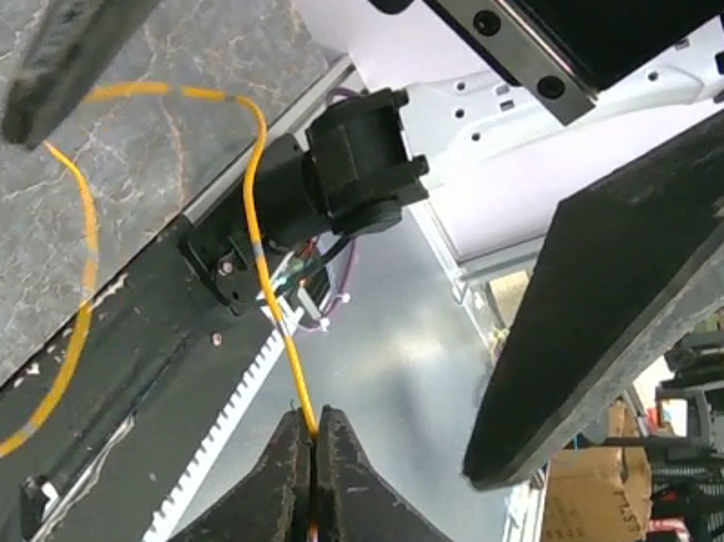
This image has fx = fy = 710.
The depth at the spot at pixel (505, 466) is 4.6 in.
Comparing the spot at pixel (601, 432) with the spot at pixel (396, 51), the object at greater depth is the spot at pixel (601, 432).
The camera sees the spot at pixel (514, 412) at a depth of 4.8 in.
The camera sees the spot at pixel (173, 524) at a depth of 15.9 in.
The nearer to the camera, of the spot at pixel (356, 53) and the spot at pixel (588, 4), is the spot at pixel (588, 4).
